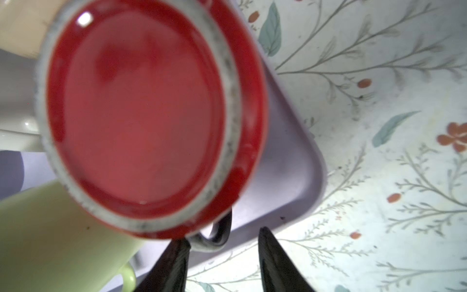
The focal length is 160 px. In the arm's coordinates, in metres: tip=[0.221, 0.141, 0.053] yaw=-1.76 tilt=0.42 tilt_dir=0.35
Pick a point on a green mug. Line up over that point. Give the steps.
Green mug: pixel (62, 252)
Going straight down, the gripper lands at: (223, 235)
Gap right in the image: about -0.078 m
Gap up in the image: about -0.001 m
Image right, in the arm's axes = (cos(yaw), sin(yaw)) = (cos(-1.76), sin(-1.76)) = (-0.188, -0.982)
Image up, in the arm's axes = (-sin(yaw), cos(yaw)) = (0.982, -0.188)
Move = gap right * image right + gap up * image up = -0.078 * (-0.188, -0.982) + (-0.001) * (0.982, -0.188) = (0.014, 0.077) m
Goal = tip + move = (0.221, 0.141) + (0.014, 0.077) = (0.235, 0.218) m
Length of the move = sqrt(0.014^2 + 0.077^2) = 0.078 m
Lined up before moving (within 0.02 m)? 0.078 >= 0.02, so no
